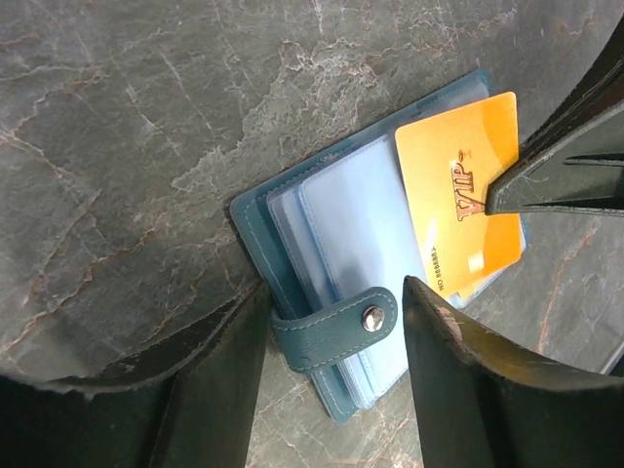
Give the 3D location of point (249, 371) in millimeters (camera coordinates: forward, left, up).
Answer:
(116, 17, -38)

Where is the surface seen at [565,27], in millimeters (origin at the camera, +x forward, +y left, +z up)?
(266, -167, 136)

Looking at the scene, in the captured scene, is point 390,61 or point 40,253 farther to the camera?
point 390,61

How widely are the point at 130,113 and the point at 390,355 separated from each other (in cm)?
13.1

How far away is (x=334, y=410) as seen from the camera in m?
0.173

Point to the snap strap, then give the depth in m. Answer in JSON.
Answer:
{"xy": [332, 327], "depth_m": 0.144}

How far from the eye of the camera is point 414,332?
4.71 inches

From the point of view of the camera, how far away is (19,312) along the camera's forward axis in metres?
0.115

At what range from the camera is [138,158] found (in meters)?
0.129

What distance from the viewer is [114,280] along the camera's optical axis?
0.418 feet

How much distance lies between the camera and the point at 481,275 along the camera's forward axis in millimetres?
201

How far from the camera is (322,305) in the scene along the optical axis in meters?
0.154

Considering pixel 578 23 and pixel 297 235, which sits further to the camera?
pixel 578 23

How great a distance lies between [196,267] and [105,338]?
3.3 centimetres

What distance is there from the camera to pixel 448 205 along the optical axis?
0.591 ft

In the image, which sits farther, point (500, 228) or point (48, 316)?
point (500, 228)

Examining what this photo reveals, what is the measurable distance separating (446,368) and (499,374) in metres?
0.022

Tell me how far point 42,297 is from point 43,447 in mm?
89
